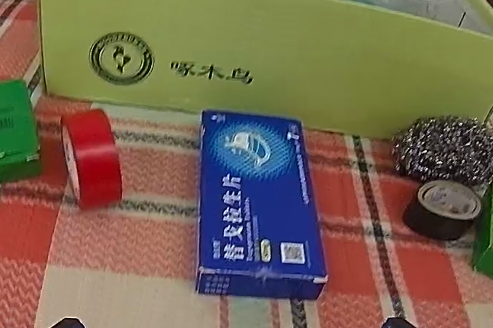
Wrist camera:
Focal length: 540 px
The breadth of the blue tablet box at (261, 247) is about 0.055 metres.
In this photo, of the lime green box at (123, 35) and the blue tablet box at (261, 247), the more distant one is the lime green box.
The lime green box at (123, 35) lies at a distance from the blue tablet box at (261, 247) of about 0.137 metres.
